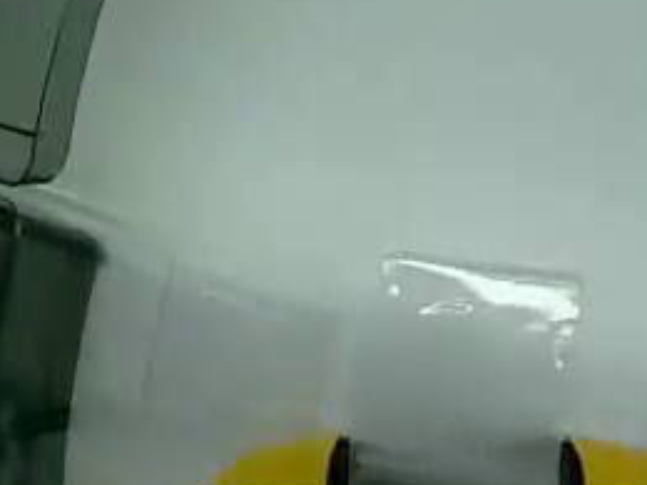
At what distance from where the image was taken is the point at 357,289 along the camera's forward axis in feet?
0.435

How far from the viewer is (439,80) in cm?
13.5

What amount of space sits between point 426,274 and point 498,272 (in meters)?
0.018

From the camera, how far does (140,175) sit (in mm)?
152

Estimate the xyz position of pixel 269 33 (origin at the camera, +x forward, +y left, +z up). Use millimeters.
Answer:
(149, 18, 62)

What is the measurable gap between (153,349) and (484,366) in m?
0.091

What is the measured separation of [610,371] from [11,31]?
7.32 inches

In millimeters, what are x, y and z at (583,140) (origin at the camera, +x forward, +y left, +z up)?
(124, -68, 27)

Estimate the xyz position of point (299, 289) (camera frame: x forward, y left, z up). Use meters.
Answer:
(0.136, 0.006, -0.012)

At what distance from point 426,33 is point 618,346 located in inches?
3.95

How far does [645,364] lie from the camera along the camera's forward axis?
0.371 ft

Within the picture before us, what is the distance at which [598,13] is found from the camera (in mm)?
127

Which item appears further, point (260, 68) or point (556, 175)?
point (260, 68)

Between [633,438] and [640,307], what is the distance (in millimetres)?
35

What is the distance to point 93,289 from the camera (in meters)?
0.151

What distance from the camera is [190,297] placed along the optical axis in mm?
143

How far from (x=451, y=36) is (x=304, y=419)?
11.2 centimetres

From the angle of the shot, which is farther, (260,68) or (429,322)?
(260,68)

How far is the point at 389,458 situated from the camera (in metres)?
0.125

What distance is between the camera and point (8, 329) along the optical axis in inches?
4.44
